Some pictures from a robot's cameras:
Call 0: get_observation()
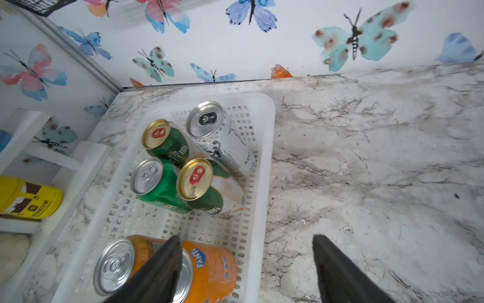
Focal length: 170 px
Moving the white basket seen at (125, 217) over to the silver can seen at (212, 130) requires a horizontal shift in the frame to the right.
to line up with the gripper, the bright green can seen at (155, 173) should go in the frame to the right.
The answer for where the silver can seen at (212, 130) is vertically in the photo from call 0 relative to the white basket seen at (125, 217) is up.
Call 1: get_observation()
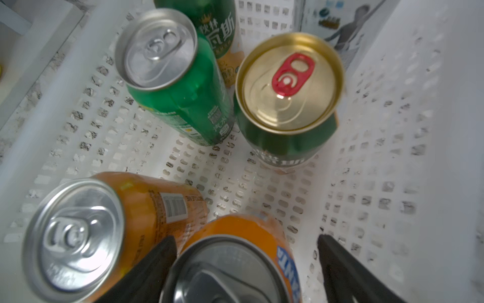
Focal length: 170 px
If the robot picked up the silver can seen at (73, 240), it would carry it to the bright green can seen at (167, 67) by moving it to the right in the frame.
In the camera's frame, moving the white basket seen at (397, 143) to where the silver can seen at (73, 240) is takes 182mm to the left, 43mm down and 35mm back.
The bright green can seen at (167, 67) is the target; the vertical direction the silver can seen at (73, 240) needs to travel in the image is up.
